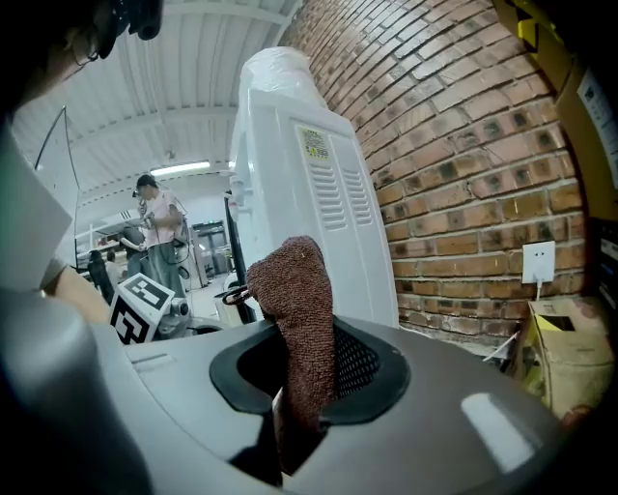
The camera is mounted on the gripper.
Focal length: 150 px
Check which of the surface at (360, 237) and the surface at (270, 209) is farther from the camera.
[A] the surface at (270, 209) [B] the surface at (360, 237)
[B] the surface at (360, 237)

Check which of the surface at (395, 204) and the surface at (362, 164) is farther from the camera.
[A] the surface at (362, 164) [B] the surface at (395, 204)
[B] the surface at (395, 204)

Check which of the surface at (272, 295) and the surface at (382, 318) is farther from the camera.
[A] the surface at (382, 318) [B] the surface at (272, 295)
[A] the surface at (382, 318)

How far away from the viewer does the surface at (299, 177) sit?
[A] 21.3 cm [B] 11.8 cm
[A] 21.3 cm

Say how far the surface at (299, 177) is from the surface at (360, 237).
[A] 15.5 cm [B] 8.0 cm [C] 30.2 cm
[A] 15.5 cm

Measure how far the surface at (362, 164) and the surface at (395, 204) are from each other.
[A] 4.8 cm [B] 18.6 cm [C] 9.4 cm
[B] 18.6 cm

